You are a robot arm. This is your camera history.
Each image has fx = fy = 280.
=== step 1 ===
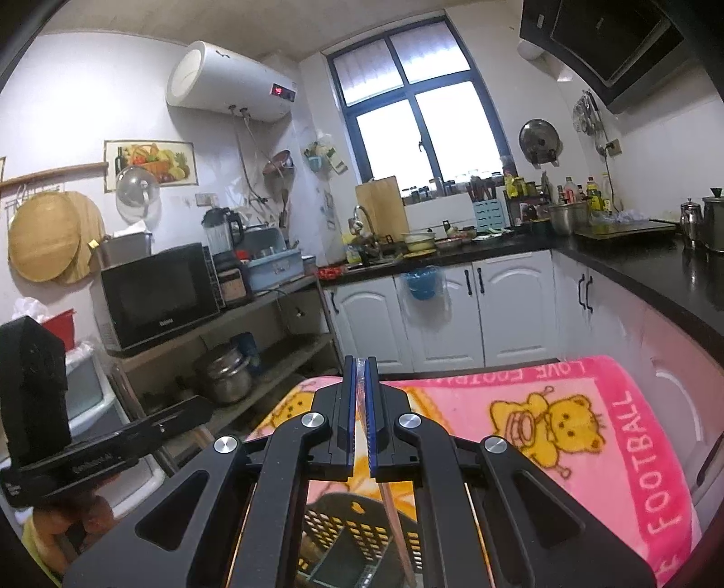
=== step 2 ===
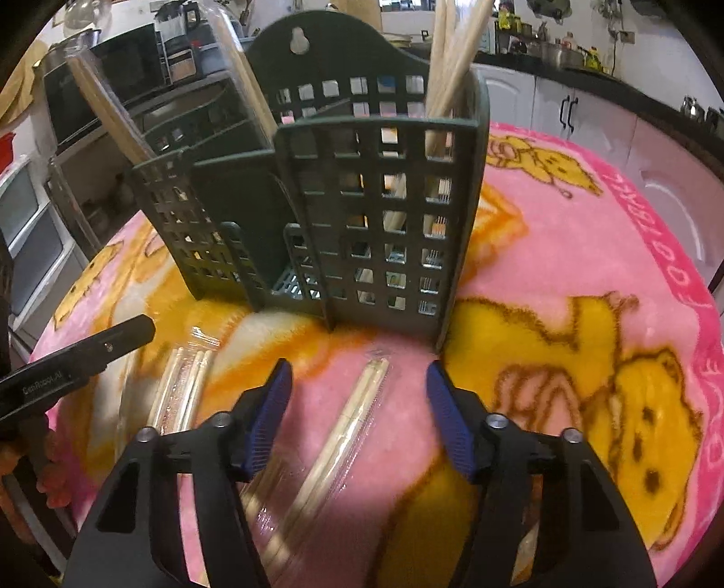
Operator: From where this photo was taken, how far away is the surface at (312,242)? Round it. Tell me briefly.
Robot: Around 0.11 meters.
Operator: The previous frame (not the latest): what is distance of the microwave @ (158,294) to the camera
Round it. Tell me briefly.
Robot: Looks like 0.72 meters.
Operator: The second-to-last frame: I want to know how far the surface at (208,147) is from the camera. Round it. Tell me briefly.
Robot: Looks like 1.31 meters.
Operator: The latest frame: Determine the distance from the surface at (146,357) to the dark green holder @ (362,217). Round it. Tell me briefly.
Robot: ~0.17 meters
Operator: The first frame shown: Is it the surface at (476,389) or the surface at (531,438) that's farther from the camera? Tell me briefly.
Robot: The surface at (476,389).
